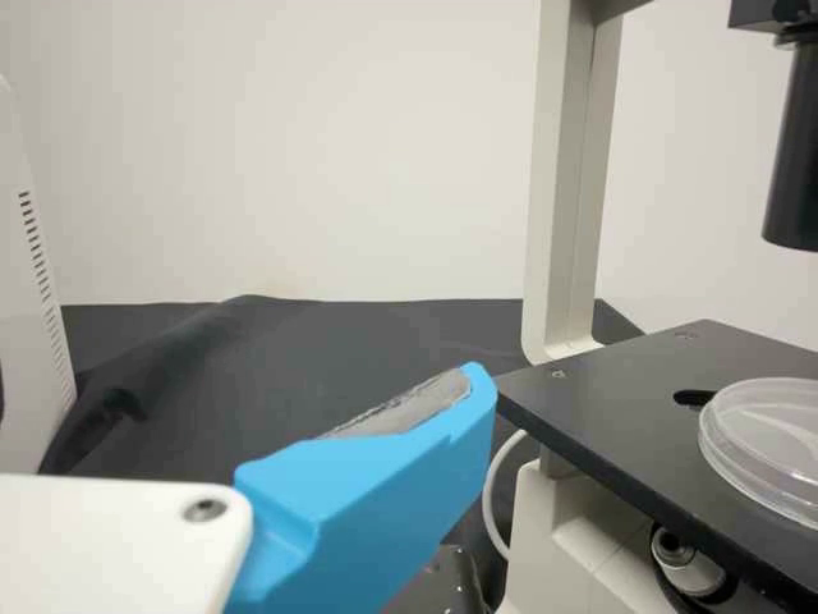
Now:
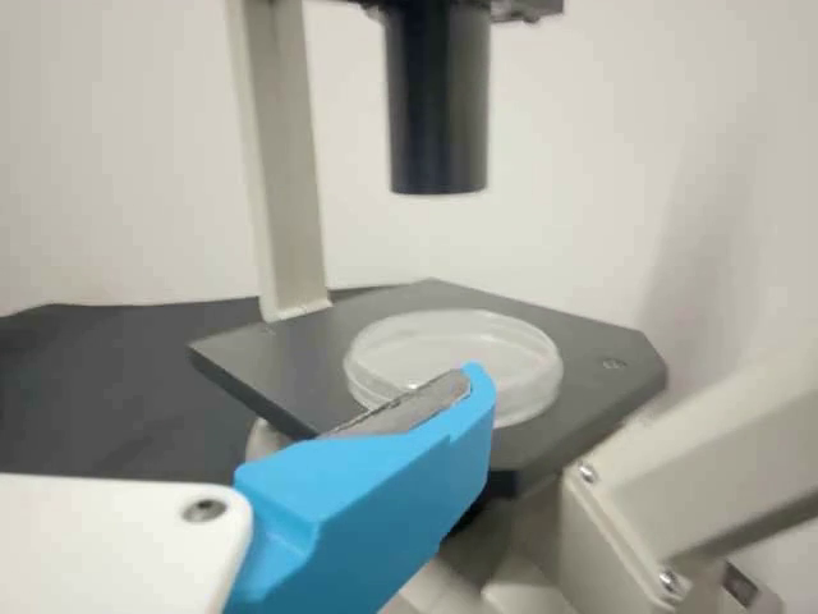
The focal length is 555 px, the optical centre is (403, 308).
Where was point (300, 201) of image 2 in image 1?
[586, 233]
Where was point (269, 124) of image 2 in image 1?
[569, 152]
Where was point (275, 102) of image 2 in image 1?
[579, 129]
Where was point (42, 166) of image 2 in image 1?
[256, 169]
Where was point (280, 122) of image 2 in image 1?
[580, 149]
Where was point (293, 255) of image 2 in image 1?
[571, 290]
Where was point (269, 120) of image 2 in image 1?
[570, 148]
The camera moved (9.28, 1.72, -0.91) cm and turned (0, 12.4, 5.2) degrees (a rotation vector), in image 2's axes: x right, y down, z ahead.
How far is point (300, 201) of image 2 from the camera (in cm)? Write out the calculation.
Same point in image 1: (586, 233)
Lens distortion: small
Without the rotation = (586, 233) rotated by (0, -12.4, -5.2) degrees = (453, 226)
Disparity in x = 453 - 300 = 153 px
Pixels from centre = 453 - 403 = 50 px
Depth = (focal length * move right - pixels from centre * move ahead) / disparity = (555 * 9.28 - 50 * (-0.91)) / 153 = (5150.4 - (-45.5)) / 153 = 5195.9 / 153 = 34.0 cm
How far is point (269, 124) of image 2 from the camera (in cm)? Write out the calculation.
Same point in image 1: (569, 152)
Lens distortion: small
Without the rotation = (569, 152) rotated by (0, -12.4, -5.2) degrees = (430, 149)
Disparity in x = 430 - 269 = 161 px
Pixels from centre = 430 - 403 = 27 px
Depth = (focal length * move right - pixels from centre * move ahead) / disparity = (555 * 9.28 - 27 * (-0.91)) / 161 = (5150.4 - (-24.57)) / 161 = 5174.97 / 161 = 32.1 cm
